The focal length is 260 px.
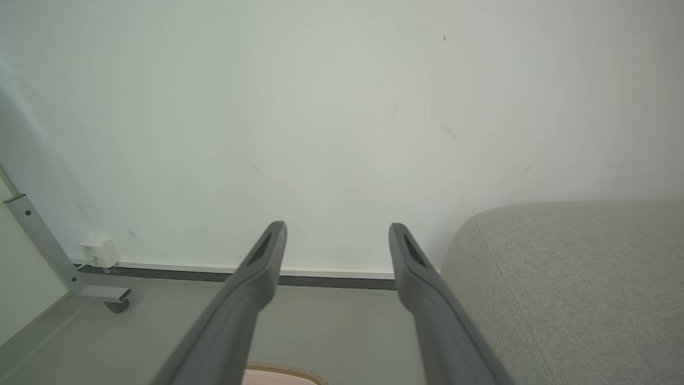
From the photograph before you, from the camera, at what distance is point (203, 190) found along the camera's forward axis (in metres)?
0.674

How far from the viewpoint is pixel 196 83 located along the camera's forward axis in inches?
21.31

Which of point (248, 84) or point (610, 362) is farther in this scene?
point (248, 84)

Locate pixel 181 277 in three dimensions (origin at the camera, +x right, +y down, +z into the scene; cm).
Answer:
(-52.2, 20.9, 85.1)

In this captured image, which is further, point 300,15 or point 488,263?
point 300,15

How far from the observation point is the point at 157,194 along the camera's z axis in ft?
2.308

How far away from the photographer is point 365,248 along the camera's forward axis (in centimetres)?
68.9

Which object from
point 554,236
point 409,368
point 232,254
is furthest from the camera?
point 232,254

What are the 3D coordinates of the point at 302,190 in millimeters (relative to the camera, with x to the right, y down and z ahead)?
(-93, -56, 631)

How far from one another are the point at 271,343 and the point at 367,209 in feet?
1.305

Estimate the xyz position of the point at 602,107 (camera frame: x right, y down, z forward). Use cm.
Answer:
(47.2, -19.2, 44.5)

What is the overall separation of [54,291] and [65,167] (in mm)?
348

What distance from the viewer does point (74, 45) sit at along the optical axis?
0.536 meters

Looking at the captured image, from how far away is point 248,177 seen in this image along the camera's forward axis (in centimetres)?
63.6

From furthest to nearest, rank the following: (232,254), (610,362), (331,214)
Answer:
(232,254), (331,214), (610,362)

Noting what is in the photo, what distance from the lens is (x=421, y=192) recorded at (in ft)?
1.923

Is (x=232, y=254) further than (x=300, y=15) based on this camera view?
Yes

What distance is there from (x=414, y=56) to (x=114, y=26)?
608 mm

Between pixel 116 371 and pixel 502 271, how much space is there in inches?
33.22

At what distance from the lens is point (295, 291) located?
76.9cm

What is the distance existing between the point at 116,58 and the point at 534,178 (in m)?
0.922

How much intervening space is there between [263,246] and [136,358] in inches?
31.08

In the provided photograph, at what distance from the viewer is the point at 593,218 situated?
1.117 feet
